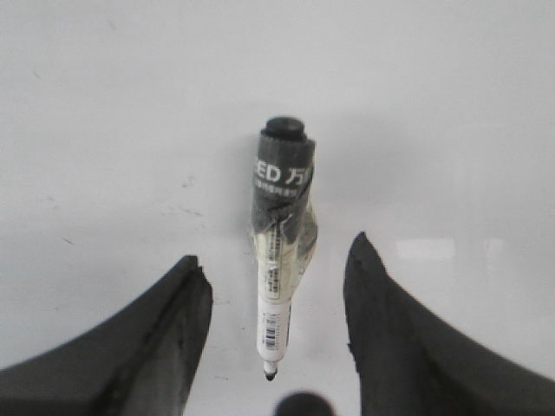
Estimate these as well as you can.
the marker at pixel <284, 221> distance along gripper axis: 39 mm
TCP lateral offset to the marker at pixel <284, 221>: 3 mm right
